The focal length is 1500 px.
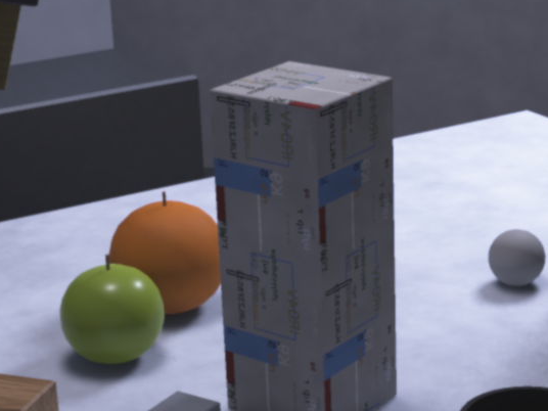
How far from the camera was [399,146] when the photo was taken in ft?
4.480

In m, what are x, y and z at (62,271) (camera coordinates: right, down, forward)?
(-0.157, 0.049, 1.114)

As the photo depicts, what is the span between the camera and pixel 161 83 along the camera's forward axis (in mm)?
1756

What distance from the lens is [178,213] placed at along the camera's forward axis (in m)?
1.009

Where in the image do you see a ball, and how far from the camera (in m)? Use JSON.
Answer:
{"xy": [516, 257], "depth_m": 1.031}

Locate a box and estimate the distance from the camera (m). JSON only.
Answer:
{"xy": [307, 244], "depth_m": 0.817}

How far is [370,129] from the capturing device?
830mm

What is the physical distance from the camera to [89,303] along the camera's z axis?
0.931 m

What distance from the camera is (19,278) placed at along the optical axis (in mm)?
1104

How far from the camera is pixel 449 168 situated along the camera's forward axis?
130.2 cm

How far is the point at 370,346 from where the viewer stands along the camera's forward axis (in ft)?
2.856

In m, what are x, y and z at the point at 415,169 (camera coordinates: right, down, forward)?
(0.123, -0.031, 1.304)
